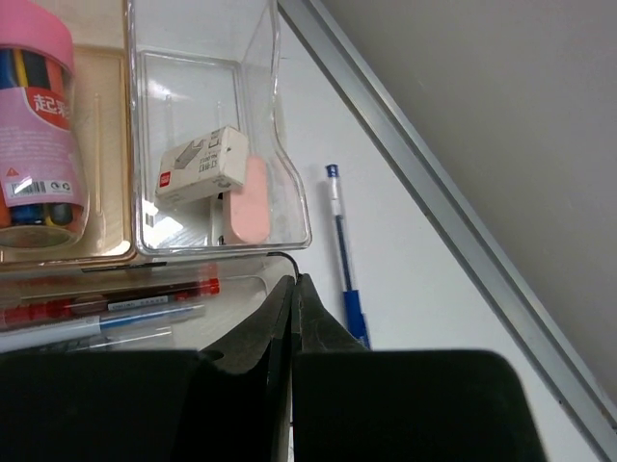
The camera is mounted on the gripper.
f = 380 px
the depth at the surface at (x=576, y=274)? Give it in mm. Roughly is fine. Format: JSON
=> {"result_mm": 306}
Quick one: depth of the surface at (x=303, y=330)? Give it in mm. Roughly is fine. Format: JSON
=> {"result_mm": 89}
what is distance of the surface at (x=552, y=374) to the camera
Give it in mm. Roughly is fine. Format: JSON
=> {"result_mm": 309}
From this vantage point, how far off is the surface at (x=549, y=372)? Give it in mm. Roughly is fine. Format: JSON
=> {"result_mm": 309}
